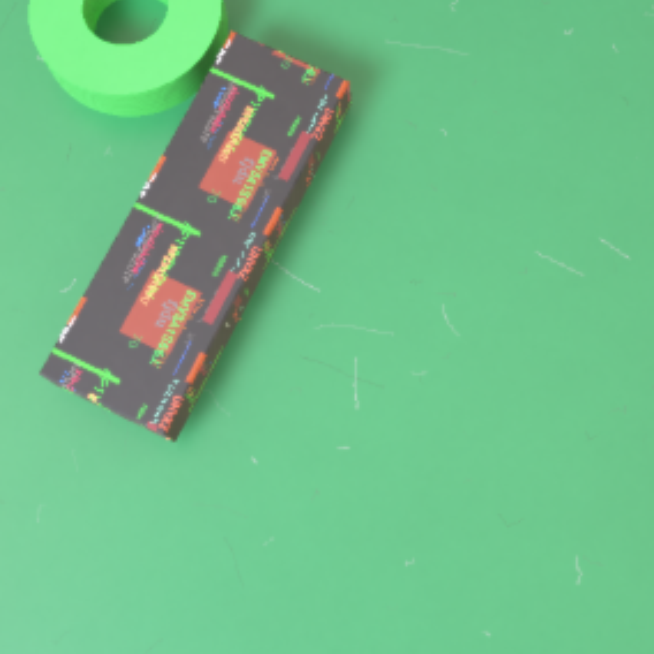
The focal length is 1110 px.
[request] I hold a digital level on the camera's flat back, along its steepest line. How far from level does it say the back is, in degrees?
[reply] 14 deg
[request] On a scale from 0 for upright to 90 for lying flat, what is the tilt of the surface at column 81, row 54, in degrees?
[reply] 90 deg
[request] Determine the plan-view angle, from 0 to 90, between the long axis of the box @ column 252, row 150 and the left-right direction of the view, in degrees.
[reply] 64 deg
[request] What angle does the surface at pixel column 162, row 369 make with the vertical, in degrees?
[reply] 90 deg
